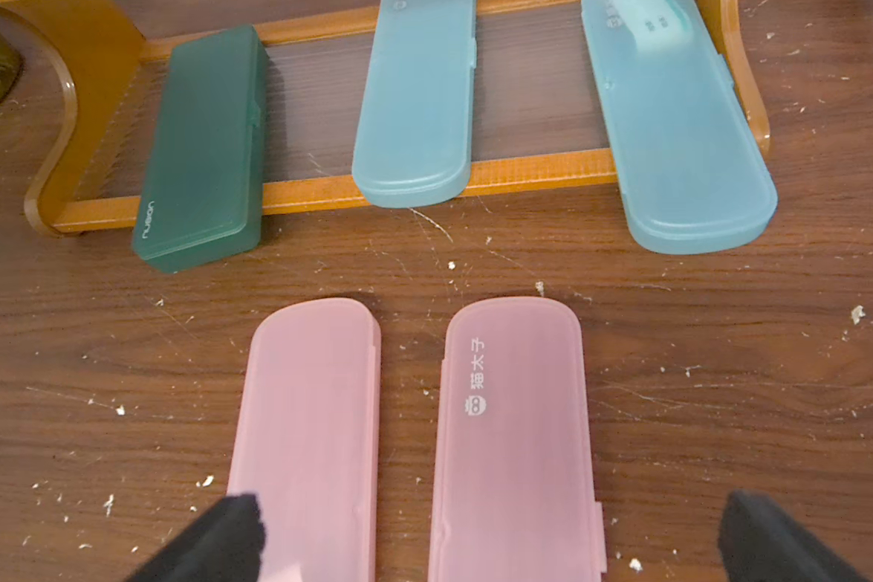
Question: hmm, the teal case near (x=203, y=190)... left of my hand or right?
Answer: Left.

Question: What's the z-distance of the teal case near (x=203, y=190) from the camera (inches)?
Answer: Somewhere near 12.9in.

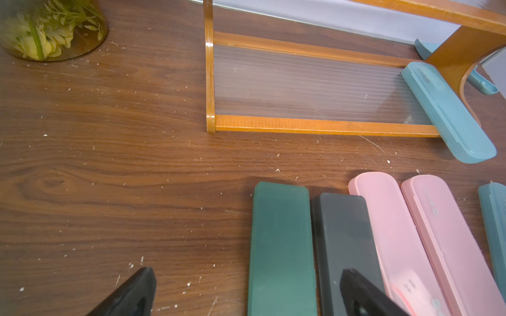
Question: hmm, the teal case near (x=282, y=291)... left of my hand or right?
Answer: Right.

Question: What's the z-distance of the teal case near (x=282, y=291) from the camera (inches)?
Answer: Somewhere near 7.1in.

